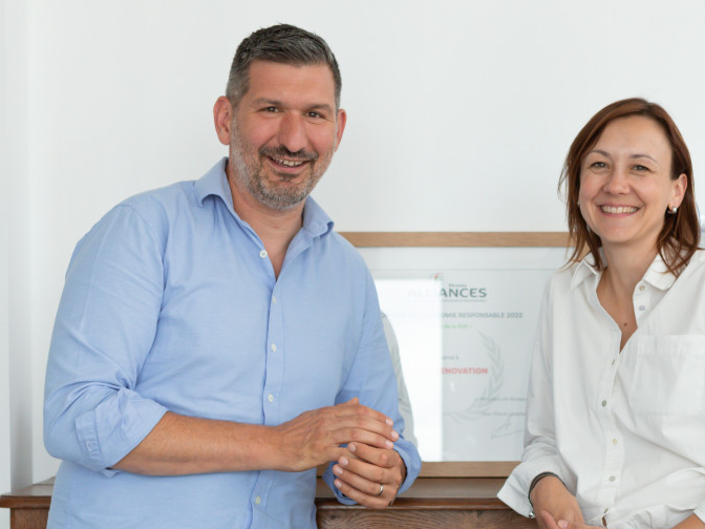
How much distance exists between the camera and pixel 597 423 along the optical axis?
167cm

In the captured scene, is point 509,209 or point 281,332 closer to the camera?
point 281,332

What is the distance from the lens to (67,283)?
5.65ft

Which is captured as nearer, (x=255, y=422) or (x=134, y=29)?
(x=255, y=422)

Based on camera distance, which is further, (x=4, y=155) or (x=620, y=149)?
(x=4, y=155)

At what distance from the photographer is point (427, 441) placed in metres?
2.35

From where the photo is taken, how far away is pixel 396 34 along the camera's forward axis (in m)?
2.43

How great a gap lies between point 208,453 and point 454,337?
908 mm

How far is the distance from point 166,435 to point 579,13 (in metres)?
1.49

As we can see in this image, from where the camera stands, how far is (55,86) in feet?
8.23

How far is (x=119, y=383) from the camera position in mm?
1645

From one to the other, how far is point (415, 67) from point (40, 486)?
1.34 meters

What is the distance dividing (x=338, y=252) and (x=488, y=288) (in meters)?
0.59

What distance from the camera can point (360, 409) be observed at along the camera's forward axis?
1.68 meters

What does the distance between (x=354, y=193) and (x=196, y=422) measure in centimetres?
94

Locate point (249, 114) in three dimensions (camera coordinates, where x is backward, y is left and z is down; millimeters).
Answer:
(-1786, 187, -275)

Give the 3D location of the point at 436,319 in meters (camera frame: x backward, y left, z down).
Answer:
(-2.38, -0.21, 0.14)

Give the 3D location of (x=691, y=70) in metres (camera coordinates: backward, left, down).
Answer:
(-2.34, -0.86, -0.49)

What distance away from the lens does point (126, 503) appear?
1.67m

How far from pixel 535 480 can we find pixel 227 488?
1.86ft

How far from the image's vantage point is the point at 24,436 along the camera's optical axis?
2.40m
